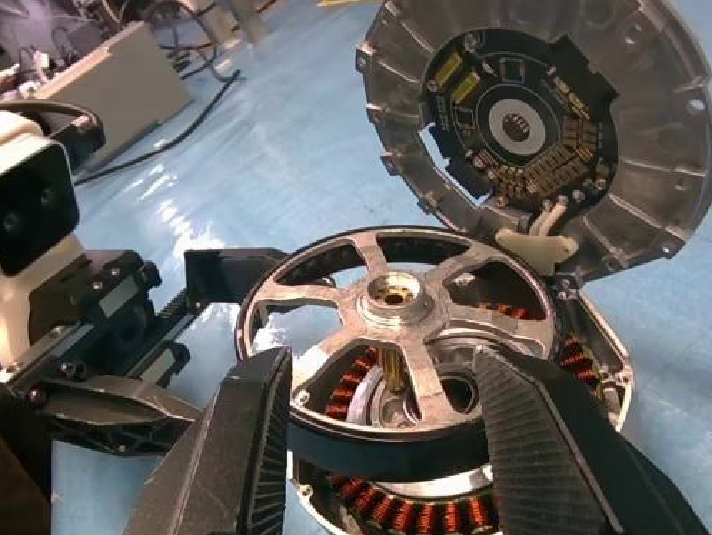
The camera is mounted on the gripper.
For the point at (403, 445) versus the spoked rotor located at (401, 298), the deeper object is the spoked rotor located at (401, 298).
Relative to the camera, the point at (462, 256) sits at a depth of 16 centimetres.
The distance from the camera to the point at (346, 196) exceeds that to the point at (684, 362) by 18 centimetres.
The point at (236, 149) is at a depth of 51 centimetres.
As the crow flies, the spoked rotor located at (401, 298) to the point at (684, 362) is 9 centimetres.
